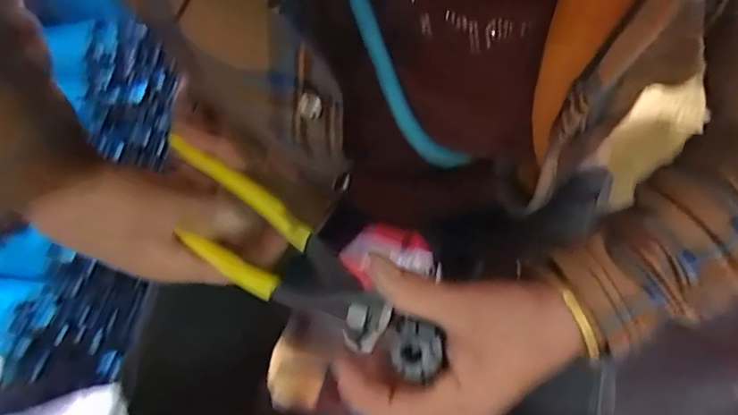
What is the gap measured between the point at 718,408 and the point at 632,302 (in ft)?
3.110

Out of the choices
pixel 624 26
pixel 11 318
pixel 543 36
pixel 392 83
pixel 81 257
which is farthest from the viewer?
pixel 81 257

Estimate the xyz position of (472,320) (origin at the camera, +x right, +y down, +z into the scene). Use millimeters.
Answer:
(49, 54, 257)

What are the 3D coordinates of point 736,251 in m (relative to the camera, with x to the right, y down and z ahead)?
(0.188, 0.023, 0.275)

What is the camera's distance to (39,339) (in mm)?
681

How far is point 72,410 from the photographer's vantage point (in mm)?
730

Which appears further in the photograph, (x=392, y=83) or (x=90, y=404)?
(x=90, y=404)

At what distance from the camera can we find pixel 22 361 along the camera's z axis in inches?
26.20

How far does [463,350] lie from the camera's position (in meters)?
0.253

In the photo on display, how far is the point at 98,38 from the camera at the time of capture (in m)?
0.709

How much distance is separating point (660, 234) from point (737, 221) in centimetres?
3.8

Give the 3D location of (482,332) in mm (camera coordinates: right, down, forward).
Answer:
(54, 59, 257)

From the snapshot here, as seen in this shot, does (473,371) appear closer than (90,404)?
Yes

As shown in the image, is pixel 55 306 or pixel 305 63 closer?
pixel 305 63

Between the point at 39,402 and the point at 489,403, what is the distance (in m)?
0.700

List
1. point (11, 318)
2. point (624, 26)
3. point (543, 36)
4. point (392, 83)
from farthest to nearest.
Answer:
1. point (11, 318)
2. point (392, 83)
3. point (543, 36)
4. point (624, 26)

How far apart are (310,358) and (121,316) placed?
0.335 m

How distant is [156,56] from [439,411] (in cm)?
75.7

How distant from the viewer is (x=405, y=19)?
225 millimetres

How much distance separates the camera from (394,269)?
254 millimetres

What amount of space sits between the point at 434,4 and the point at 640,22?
0.252 feet

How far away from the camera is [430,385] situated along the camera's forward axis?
24.9 centimetres

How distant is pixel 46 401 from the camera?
2.375 ft
